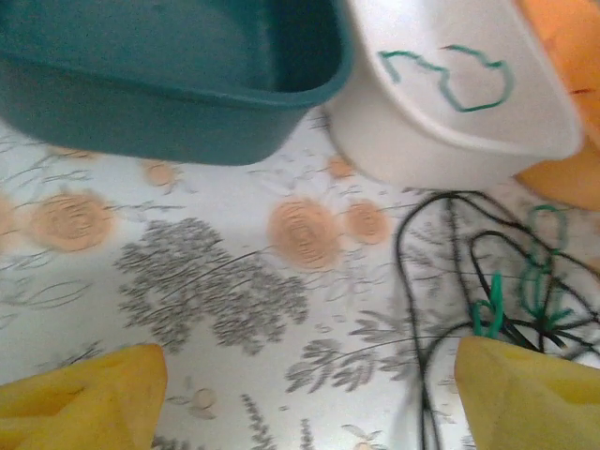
Input: Should the TCP slide left or right to align with the white bin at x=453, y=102?
Output: right
Input: How far must the jaws travel forward to reach the level of the white bin, in centimeters?
Output: 24.7 centimetres
Input: From the gripper's perspective, how far above or below its aim is the white bin, in centimeters?
Output: up 3.2 centimetres
